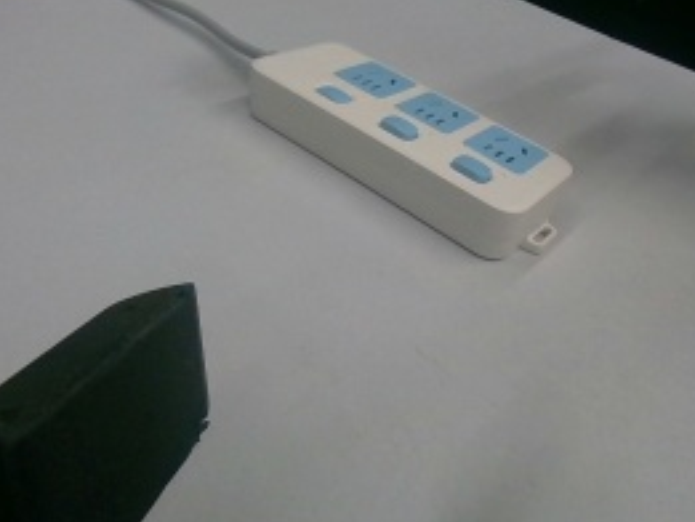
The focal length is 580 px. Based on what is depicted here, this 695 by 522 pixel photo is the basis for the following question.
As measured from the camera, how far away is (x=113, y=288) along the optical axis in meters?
0.220

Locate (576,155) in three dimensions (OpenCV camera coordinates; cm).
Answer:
(14.3, -6.6, 34.5)

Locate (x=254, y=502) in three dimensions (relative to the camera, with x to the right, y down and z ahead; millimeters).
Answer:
(-25, 67, 165)

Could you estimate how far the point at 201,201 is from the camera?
26.4 centimetres

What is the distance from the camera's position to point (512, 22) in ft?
1.697

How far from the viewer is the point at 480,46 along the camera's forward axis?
1.502 ft

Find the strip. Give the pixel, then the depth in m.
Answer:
[408,139], 0.270 m

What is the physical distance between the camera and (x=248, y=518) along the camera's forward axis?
161mm

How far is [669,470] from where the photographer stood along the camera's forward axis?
185mm

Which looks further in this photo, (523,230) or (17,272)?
(523,230)

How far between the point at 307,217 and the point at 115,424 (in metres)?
0.200

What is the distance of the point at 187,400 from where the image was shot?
0.266 ft

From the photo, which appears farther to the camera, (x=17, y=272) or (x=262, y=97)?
(x=262, y=97)

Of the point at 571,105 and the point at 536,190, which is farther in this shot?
the point at 571,105

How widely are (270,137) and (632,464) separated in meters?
0.229

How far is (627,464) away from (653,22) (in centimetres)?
56.3

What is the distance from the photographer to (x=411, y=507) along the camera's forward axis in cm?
16.8

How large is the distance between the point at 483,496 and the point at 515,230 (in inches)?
4.68
